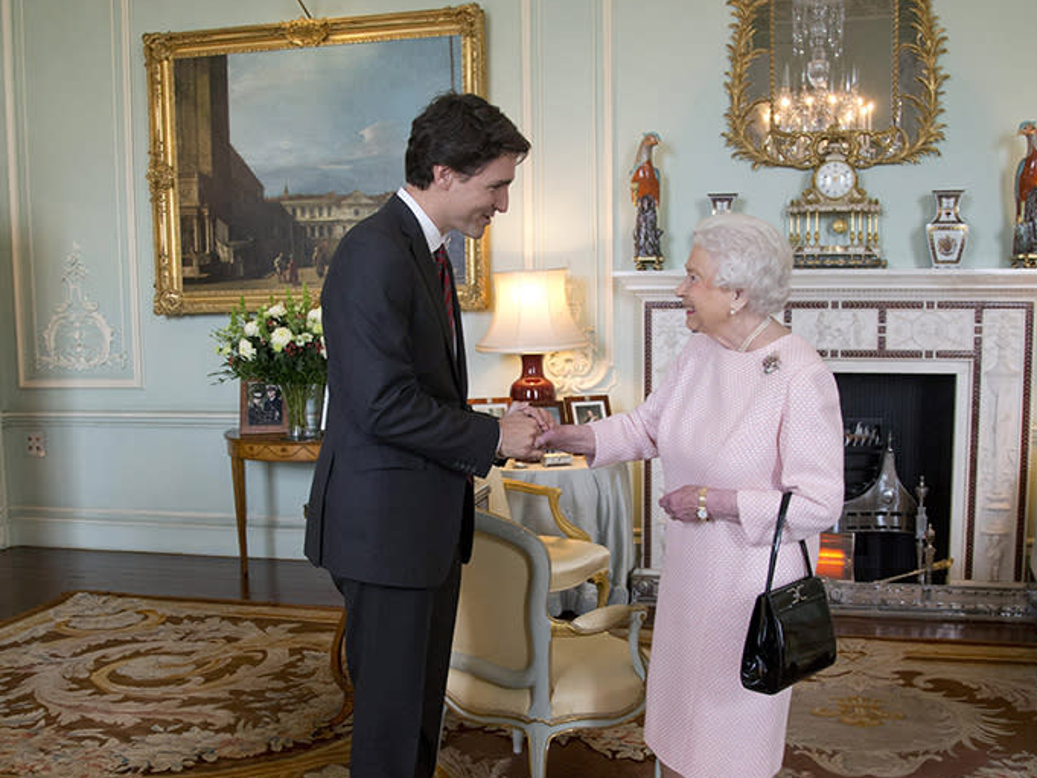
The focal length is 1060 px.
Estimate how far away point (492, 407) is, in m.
5.379
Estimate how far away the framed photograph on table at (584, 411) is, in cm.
535.9
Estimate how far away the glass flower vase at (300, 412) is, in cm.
524.2
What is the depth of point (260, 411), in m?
5.430
